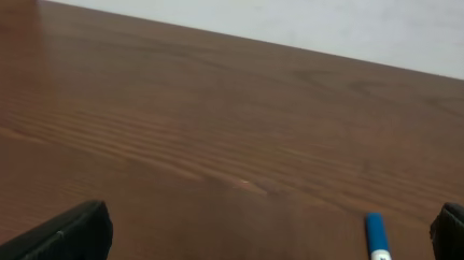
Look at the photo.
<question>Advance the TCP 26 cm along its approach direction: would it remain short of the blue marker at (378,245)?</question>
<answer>nope</answer>
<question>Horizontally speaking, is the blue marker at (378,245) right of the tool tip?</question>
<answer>yep</answer>
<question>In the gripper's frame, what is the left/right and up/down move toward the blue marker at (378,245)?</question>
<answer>right 8.6 cm, down 15.4 cm</answer>
